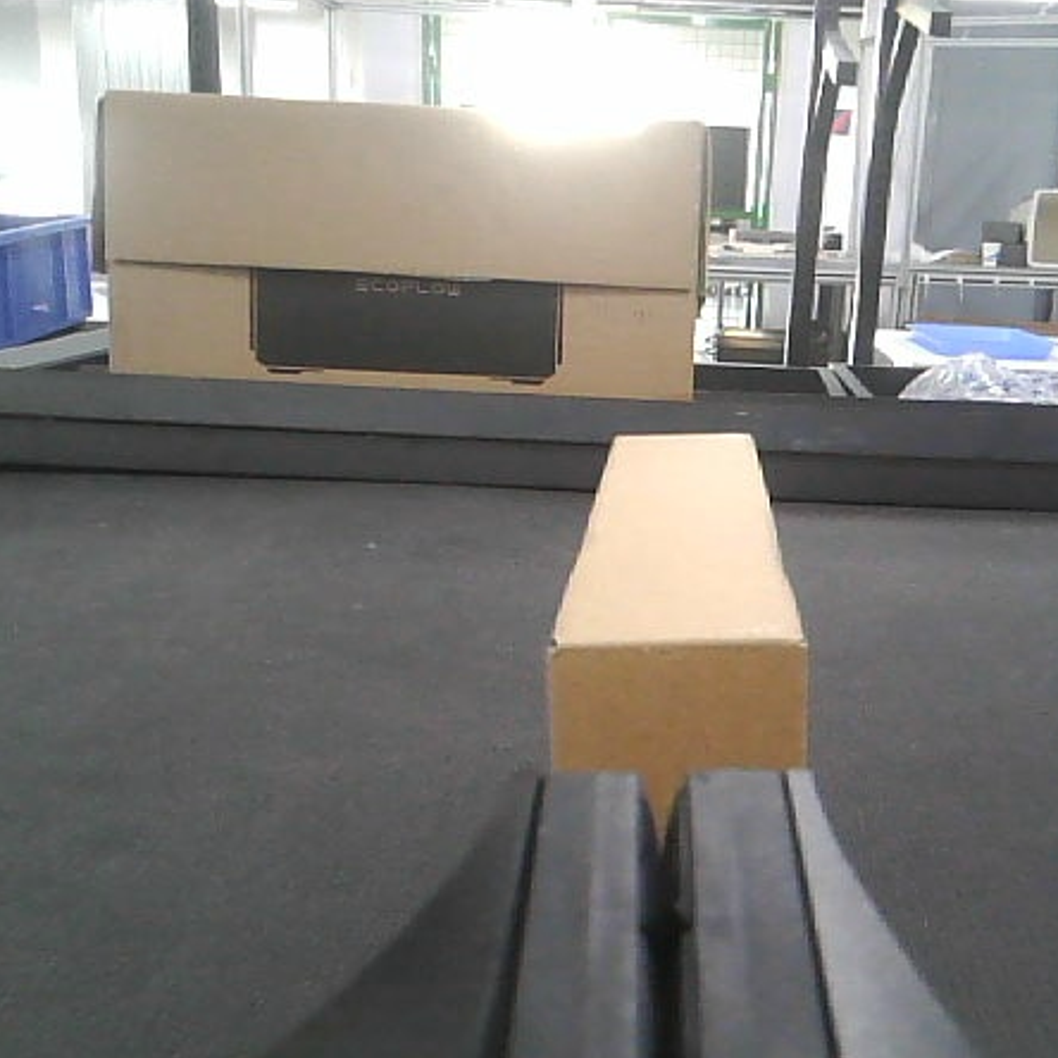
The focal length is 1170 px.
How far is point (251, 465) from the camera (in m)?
0.98
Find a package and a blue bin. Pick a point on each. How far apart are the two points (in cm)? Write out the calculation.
Package: pixel (680, 666), depth ~ 25.1 cm
Blue bin: pixel (13, 284), depth ~ 184.8 cm
Difference across the image ~ 107.2 cm
Depth difference = 184.8 - 25.1 = 159.7 cm
Total distance = sqrt(difference across the image**2 + depth difference**2) = sqrt(107.2**2 + 159.7**2) = 192.3 cm
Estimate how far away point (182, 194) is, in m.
0.95
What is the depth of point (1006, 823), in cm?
47.9
